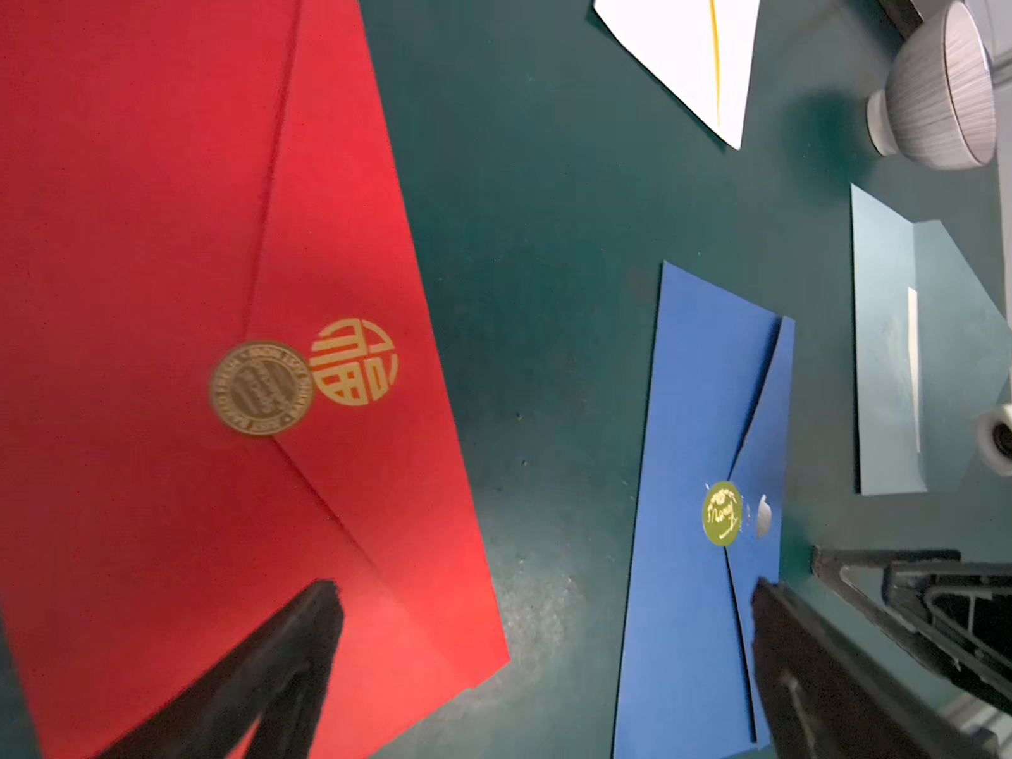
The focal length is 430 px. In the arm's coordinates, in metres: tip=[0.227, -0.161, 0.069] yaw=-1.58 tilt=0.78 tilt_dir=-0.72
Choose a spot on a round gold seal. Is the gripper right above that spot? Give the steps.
Round gold seal: at (262, 388)
Going straight down, the gripper lands at: (453, 538)
Error right in the picture ≈ -0.057 m
Error up in the picture ≈ 0.046 m
Picture right, in the arm's axes = (cos(yaw), sin(yaw)) = (cos(-1.58), sin(-1.58)) = (-0.009, -1.000)
Picture up, in the arm's axes = (-sin(yaw), cos(yaw)) = (1.000, -0.009)
Move = error right × picture right + error up × picture up = -0.057 × (-0.009, -1.000) + 0.046 × (1.000, -0.009) = (0.047, 0.057) m
Target = tip + move = (0.227, -0.161) + (0.047, 0.057) = (0.274, -0.104) m
Distance to move = √(0.047² + 0.057²) = 0.074 m
Lined up (within 0.02 m)? 0.074 ≥ 0.02, so no
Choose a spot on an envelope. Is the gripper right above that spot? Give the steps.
Envelope: at (178, 217)
Going straight down, the gripper lands at: (453, 538)
Error right in the picture ≈ -0.079 m
Error up in the picture ≈ 0.089 m
Picture right, in the arm's axes = (cos(yaw), sin(yaw)) = (cos(-1.58), sin(-1.58)) = (-0.009, -1.000)
Picture up, in the arm's axes = (-sin(yaw), cos(yaw)) = (1.000, -0.009)
Move = error right × picture right + error up × picture up = -0.079 × (-0.009, -1.000) + 0.089 × (1.000, -0.009) = (0.090, 0.078) m
Target = tip + move = (0.227, -0.161) + (0.090, 0.078) = (0.317, -0.083) m
Distance to move = √(0.090² + 0.078²) = 0.119 m
Lined up (within 0.02 m)? 0.119 ≥ 0.02, so no
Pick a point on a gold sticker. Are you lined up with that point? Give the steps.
Gold sticker: at (721, 504)
Going straight down, the gripper lands at: (453, 538)
Error right in the picture ≈ 0.145 m
Error up in the picture ≈ -0.006 m, after correcting for the viewing angle (in raw pixels, the point is above the landing spot)
Picture right, in the arm's axes = (cos(yaw), sin(yaw)) = (cos(-1.58), sin(-1.58)) = (-0.009, -1.000)
Picture up, in the arm's axes = (-sin(yaw), cos(yaw)) = (1.000, -0.009)
Move = error right × picture right + error up × picture up = 0.145 × (-0.009, -1.000) + (-0.006) × (1.000, -0.009) = (-0.007, -0.145) m
Target = tip + move = (0.227, -0.161) + (-0.007, -0.145) = (0.220, -0.306) m
Distance to move = √((-0.007)² + (-0.145)²) = 0.145 m
Lined up (within 0.02 m)? 0.145 ≥ 0.02, so no
